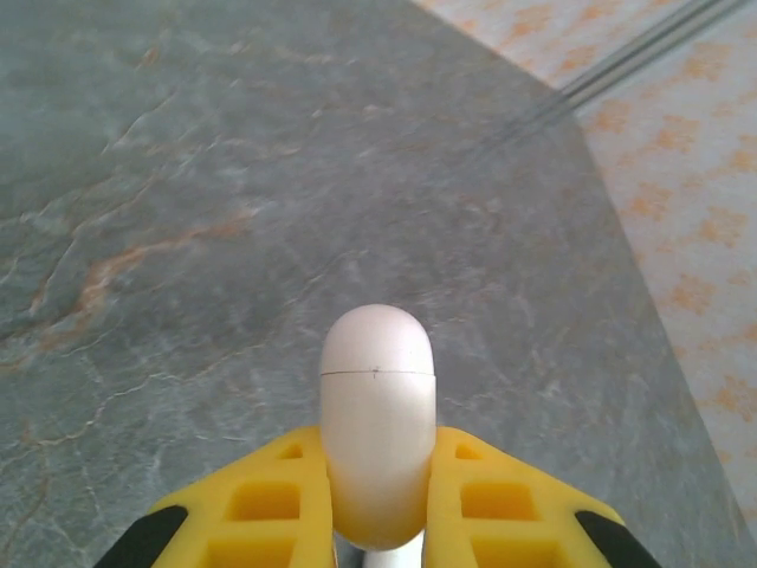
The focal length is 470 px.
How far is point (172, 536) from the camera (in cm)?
5.5
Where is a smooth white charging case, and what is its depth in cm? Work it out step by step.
Position in the image: (376, 404)
Endpoints: (322, 436), (434, 436)
Apparent span = 434 − 322 = 112 px
True span ≈ 1.9 cm
Depth = focal length × true span / apparent span = 470 × 1.9 / 112 = 8.0 cm
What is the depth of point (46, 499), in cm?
13.5
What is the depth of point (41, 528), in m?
0.13
